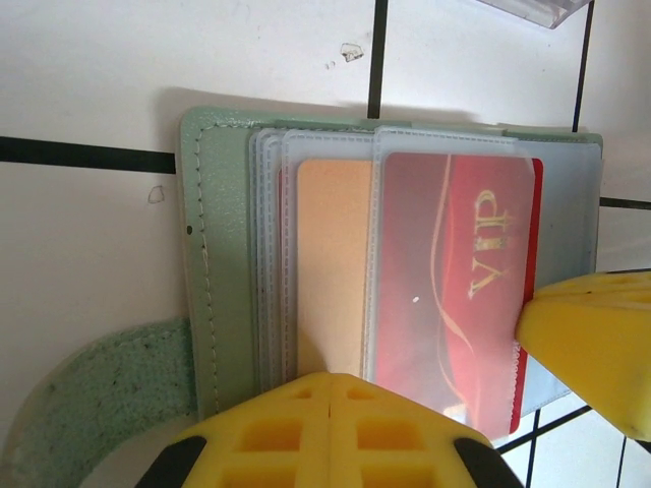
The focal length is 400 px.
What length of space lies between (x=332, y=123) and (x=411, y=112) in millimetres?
29

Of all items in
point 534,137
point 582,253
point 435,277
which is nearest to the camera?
point 435,277

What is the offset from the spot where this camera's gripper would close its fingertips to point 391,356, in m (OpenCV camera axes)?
(0.016, -0.006, 0.008)

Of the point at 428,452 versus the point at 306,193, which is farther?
the point at 306,193

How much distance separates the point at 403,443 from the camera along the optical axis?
72mm

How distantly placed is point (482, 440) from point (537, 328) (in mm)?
67

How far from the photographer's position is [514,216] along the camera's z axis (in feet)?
0.389

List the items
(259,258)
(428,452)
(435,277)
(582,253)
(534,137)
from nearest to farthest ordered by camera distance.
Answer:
(428,452)
(259,258)
(435,277)
(534,137)
(582,253)

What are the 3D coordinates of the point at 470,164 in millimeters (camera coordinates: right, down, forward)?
(39, -22, 107)

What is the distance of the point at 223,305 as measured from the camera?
81mm

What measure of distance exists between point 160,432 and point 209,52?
78 mm

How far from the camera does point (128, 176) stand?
7.4 centimetres

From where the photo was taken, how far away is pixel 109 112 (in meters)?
0.071

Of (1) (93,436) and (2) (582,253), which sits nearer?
(1) (93,436)

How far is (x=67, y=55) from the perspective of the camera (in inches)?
2.61

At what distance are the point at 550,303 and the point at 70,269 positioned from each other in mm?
120

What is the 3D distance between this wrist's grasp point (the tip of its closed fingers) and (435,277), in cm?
4.0

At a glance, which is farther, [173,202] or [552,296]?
[552,296]

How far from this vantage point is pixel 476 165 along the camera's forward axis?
0.108 m

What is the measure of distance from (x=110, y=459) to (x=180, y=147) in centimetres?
6.2

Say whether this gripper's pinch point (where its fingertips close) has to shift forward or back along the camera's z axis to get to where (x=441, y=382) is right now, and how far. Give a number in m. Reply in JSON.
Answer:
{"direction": "forward", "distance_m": 0.019}

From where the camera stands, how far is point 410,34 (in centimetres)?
10.4

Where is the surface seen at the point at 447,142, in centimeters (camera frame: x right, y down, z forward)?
(3.2, -2.6, 10.3)

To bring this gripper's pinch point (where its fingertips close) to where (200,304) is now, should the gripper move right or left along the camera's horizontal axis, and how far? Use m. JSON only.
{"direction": "left", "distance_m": 0.026}

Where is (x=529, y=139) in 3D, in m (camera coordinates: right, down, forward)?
(0.065, -0.034, 0.126)

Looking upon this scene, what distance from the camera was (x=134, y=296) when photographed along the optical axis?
77 millimetres
